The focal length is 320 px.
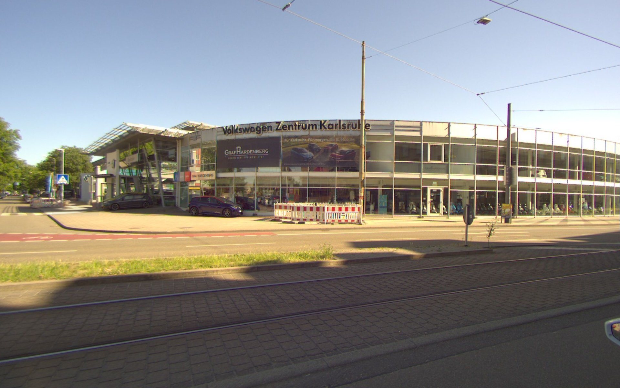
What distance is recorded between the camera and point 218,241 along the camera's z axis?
10.6 meters

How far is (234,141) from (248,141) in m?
1.43

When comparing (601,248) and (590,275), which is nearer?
(590,275)

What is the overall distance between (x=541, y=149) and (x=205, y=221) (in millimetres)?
30598

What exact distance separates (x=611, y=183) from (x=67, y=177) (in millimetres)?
49978

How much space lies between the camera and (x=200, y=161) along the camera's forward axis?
29.2m

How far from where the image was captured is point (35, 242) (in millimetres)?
9753

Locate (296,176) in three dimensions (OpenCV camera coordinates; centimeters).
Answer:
(-130, -158, 2610)

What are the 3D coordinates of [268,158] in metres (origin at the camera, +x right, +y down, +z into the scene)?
(-3.51, -2.92, 25.53)

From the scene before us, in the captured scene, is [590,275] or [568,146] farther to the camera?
[568,146]

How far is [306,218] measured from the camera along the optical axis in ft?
64.6

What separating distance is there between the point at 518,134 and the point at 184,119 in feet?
117

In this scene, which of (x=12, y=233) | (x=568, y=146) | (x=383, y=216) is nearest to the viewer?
(x=12, y=233)

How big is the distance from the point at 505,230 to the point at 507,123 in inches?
396

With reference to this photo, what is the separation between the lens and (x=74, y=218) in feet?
62.1

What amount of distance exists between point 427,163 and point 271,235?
16.7m

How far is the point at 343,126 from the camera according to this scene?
79.9ft

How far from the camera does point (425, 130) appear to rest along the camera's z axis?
80.2 feet

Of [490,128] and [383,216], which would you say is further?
[490,128]

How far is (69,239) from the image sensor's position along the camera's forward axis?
421 inches

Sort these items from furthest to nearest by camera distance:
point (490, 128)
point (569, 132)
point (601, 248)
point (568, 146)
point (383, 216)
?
point (568, 146), point (569, 132), point (490, 128), point (383, 216), point (601, 248)

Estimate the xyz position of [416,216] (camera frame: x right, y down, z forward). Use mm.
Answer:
(7197, 1362, 22041)

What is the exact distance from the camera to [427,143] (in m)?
24.5
